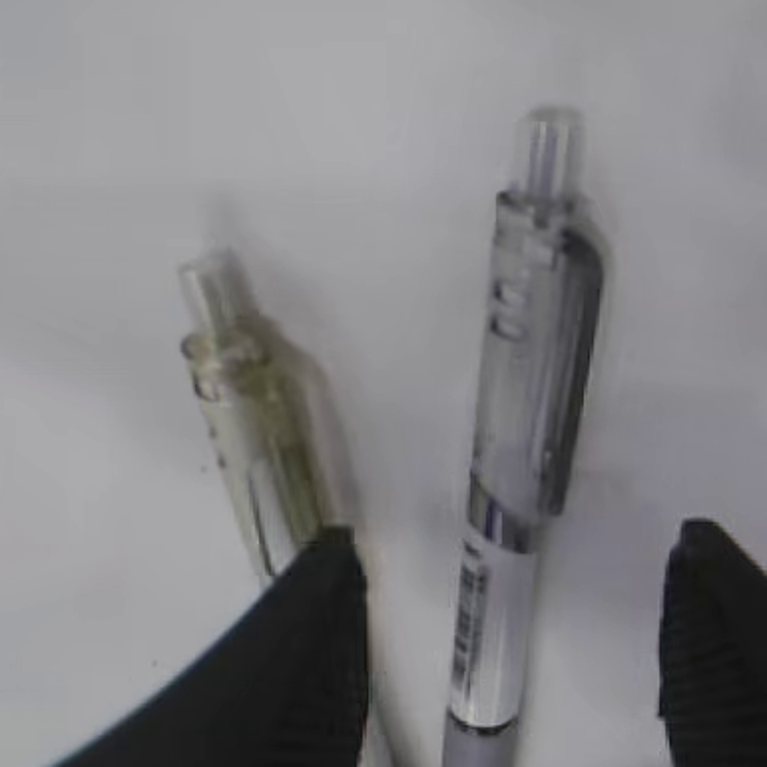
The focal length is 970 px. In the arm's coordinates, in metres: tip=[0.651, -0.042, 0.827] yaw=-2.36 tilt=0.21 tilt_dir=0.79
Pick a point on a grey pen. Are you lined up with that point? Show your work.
Grey pen: at (518, 564)
Spot straight below the gripper: (539, 454)
Error right in the picture ~ -0.002 m
Error up in the picture ~ -0.018 m
Picture right, in the arm's axes = (cos(yaw), sin(yaw)) = (cos(-2.36), sin(-2.36)) = (-0.710, -0.704)
Picture up, in the arm's axes = (-sin(yaw), cos(yaw)) = (0.704, -0.710)
Move = error right * picture right + error up * picture up = -0.002 * (-0.710, -0.704) + (-0.018) * (0.704, -0.710) = (-0.011, 0.014) m
New position = tip + move = (0.651, -0.042) + (-0.011, 0.014) = (0.640, -0.028) m
Length of the move = sqrt((-0.011)**2 + 0.014**2) = 0.018 m
Lined up (within 0.02 m)? 0.018 < 0.02, so yes
